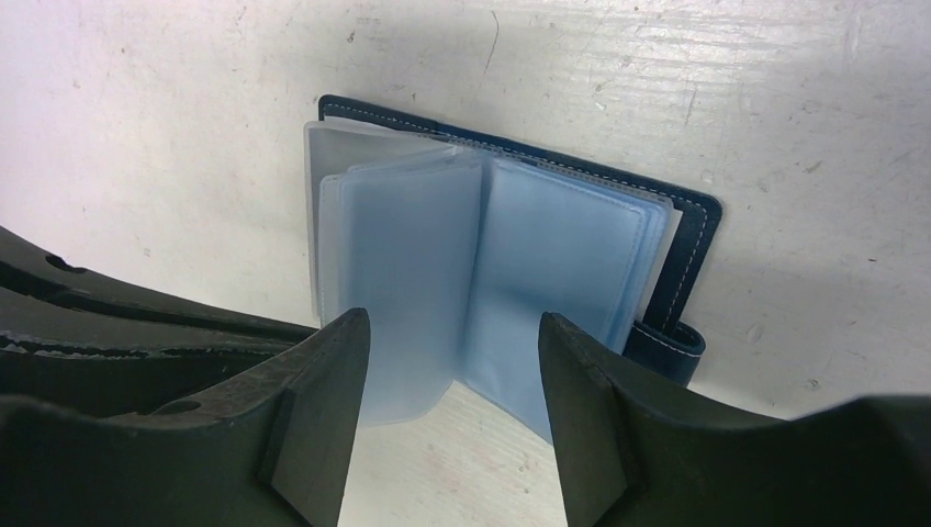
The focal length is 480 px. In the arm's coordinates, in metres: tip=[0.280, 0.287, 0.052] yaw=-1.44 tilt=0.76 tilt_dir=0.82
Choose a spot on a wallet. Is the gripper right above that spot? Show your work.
Wallet: at (480, 233)
Spot straight below the gripper: (504, 285)
Offset right in the picture: about -0.011 m
Offset up in the picture: about 0.020 m
Picture right, in the arm's axes = (cos(yaw), sin(yaw)) = (cos(-1.44), sin(-1.44)) = (0.130, -0.991)
Picture up, in the arm's axes = (-sin(yaw), cos(yaw)) = (0.991, 0.130)
Move = offset right * picture right + offset up * picture up = -0.011 * (0.130, -0.991) + 0.020 * (0.991, 0.130) = (0.018, 0.014) m
New position = tip + move = (0.280, 0.287) + (0.018, 0.014) = (0.298, 0.301) m
Length of the move = sqrt(0.018^2 + 0.014^2) = 0.023 m
Lined up (within 0.02 m)? 0.023 >= 0.02, so no
